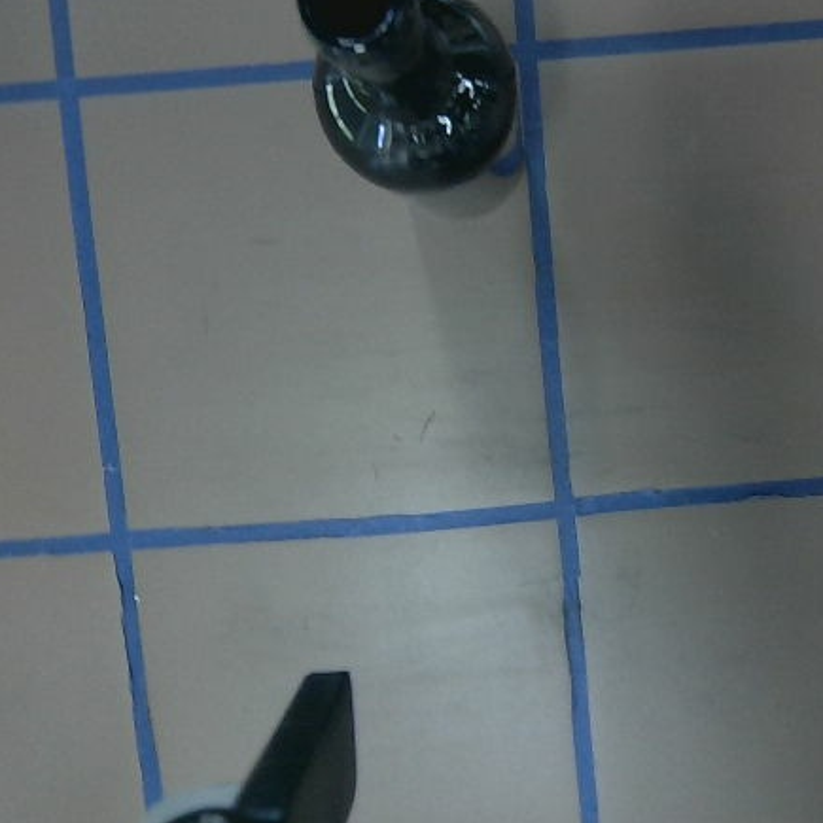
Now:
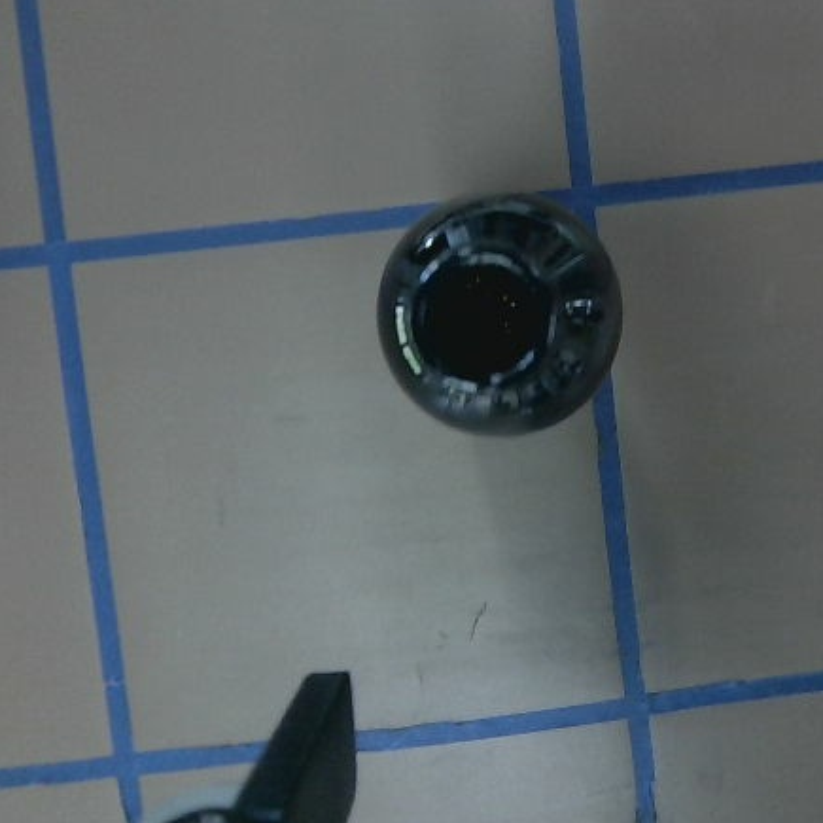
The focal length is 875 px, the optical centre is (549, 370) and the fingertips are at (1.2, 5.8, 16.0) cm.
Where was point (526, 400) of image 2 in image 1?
[435, 155]
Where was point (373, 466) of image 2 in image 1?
[338, 286]
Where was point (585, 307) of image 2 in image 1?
[483, 88]
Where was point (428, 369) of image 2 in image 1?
[358, 134]
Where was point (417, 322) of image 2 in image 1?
[343, 94]
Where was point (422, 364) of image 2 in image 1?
[353, 130]
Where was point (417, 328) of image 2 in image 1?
[344, 99]
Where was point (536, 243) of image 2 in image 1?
[449, 24]
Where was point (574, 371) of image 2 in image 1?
[470, 137]
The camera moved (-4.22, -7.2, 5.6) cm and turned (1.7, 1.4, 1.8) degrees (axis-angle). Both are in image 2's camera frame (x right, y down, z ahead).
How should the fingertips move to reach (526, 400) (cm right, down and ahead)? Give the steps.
Match in image 1: (435, 155)
Lens distortion: small
Corrected for the turn = (435, 155) rotated by (-1.7, -1.4, -1.8) degrees = (408, 186)
Parallax in y = 186 - 400 = -214 px
Pixels from centre = 186 - 370 = -184 px
Depth = (focal length · move down - pixels from centre · move ahead) / parallax = (875 · (-7.2) - (-184) · 5.6) / (-214) = (-6300 - (-1030.4)) / (-214) = -5269.6 / (-214) = 24.6 cm
Right of the camera = (x - centre x) · depth / focal length = (526 - 549) · 24.6 / 875 = -0.6 cm
Down from the camera = (y - centre y) · depth / focal length = (400 - 370) · 24.6 / 875 = 0.8 cm
From the fingertips = (right, down, depth) - fingertips = (-0.6, 0.8, 24.6) - (1.2, 5.8, 16.0) = (-1.8, -5.0, 8.6) cm
Would the fingertips close on that exact spot? no
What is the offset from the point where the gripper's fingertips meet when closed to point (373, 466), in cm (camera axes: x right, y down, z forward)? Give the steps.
Match in image 1: (338, 286)
Lens distortion: small
Corrected for the turn = (338, 286) rotated by (-1.7, -1.4, -1.8) degrees = (314, 319)
Parallax in y = 319 - 466 = -147 px
Pixels from centre = 319 - 370 = -51 px
Depth = (focal length · move down - pixels from centre · move ahead) / parallax = (875 · (-7.2) - (-51) · 5.6) / (-147) = (-6300 - (-285.6)) / (-147) = -6014.4 / (-147) = 40.9 cm
Right of the camera = (x - centre x) · depth / focal length = (373 - 549) · 40.9 / 875 = -8.2 cm
Down from the camera = (y - centre y) · depth / focal length = (466 - 370) · 40.9 / 875 = 4.5 cm
From the fingertips = (right, down, depth) - fingertips = (-8.2, 4.5, 40.9) - (1.2, 5.8, 16.0) = (-9.4, -1.3, 24.9) cm
Would the fingertips close on that exact spot? no
